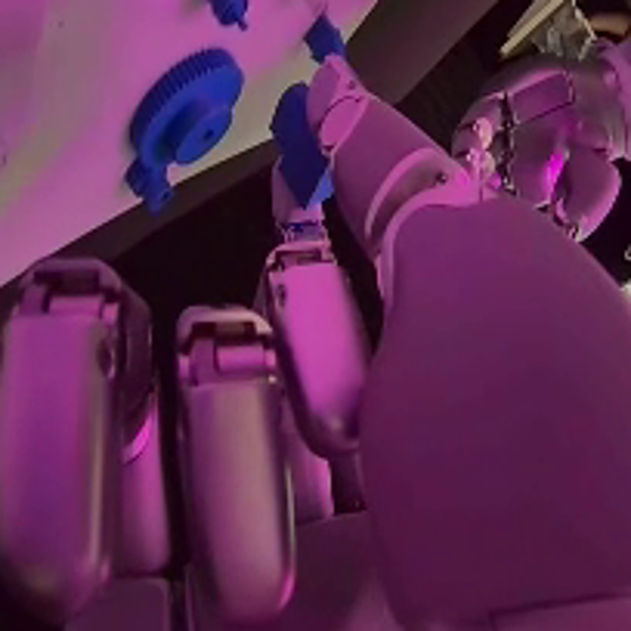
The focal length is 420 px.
The range from the camera to the surface at 208,17 is 6 inches.
The estimated depth of the surface at 112,85 from the camera is 6 inches.
In camera coordinates, the surface at 54,146 has a depth of 6 inches.
The range from the camera to the surface at 72,162 is 6 inches.
Depth-wise, the surface at 150,41 exceeds the surface at 109,7 by 1 inch.
